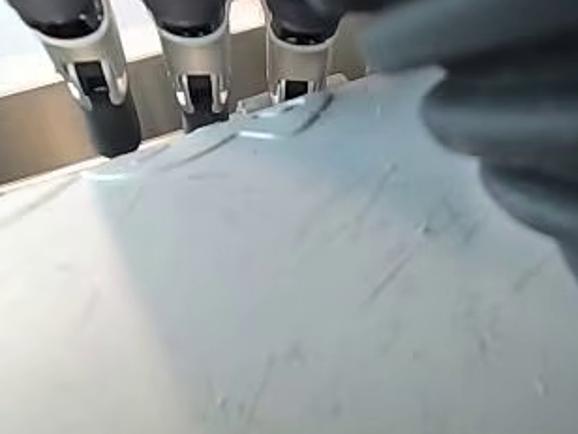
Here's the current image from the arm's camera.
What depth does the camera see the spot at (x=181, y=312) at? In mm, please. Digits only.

69

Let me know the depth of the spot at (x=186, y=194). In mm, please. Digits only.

75

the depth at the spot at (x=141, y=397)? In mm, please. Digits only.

66

